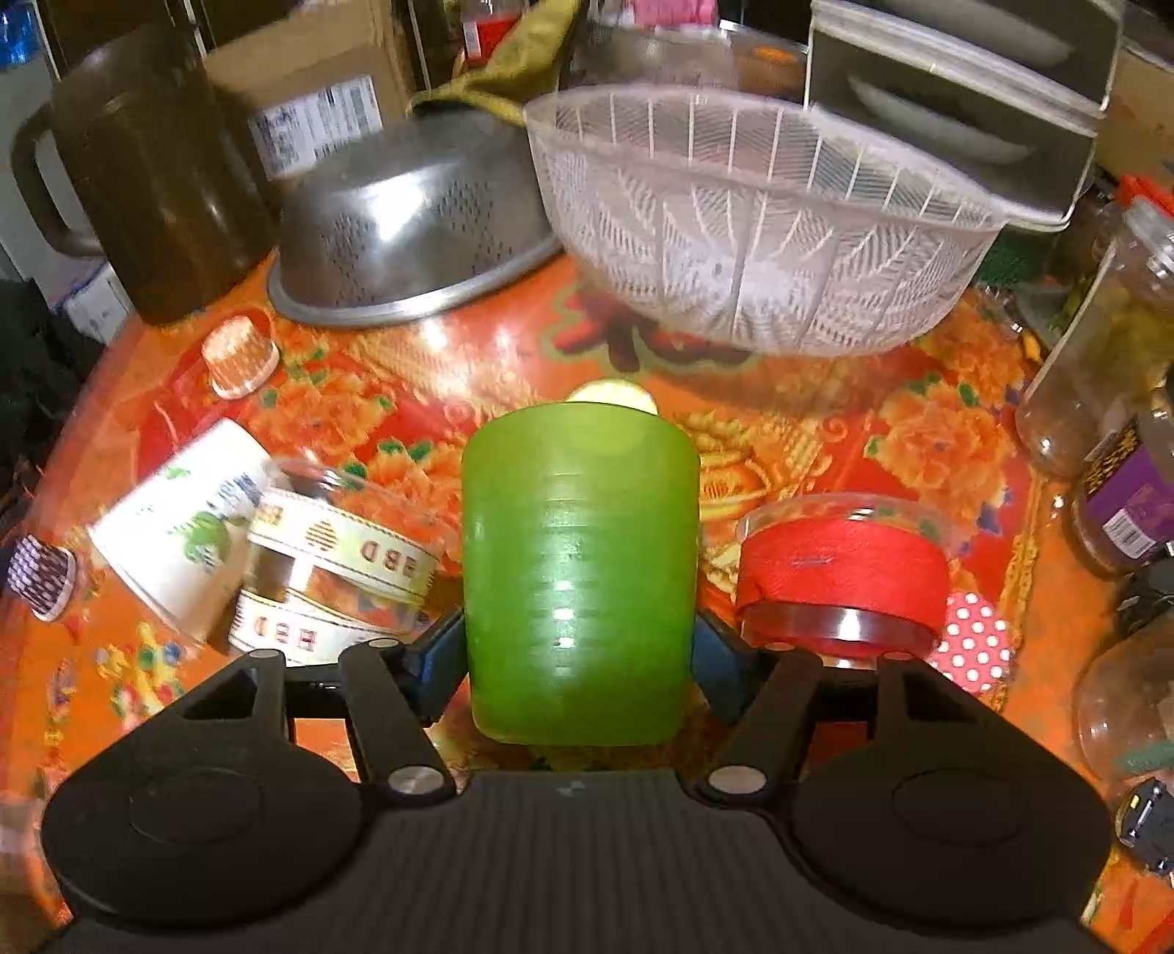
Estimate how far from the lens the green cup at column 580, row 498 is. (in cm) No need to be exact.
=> I'd estimate 12 centimeters.
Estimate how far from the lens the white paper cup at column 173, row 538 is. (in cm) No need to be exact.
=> I'd estimate 16 centimeters.
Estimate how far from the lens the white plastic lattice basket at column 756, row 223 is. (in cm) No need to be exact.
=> I'd estimate 16 centimeters.
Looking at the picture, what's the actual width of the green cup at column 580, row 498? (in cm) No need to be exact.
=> Best guess: 5 centimeters.
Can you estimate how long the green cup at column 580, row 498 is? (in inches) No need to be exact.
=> Probably 3 inches.
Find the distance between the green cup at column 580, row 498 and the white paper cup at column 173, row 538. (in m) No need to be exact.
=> Just about 0.16 meters.
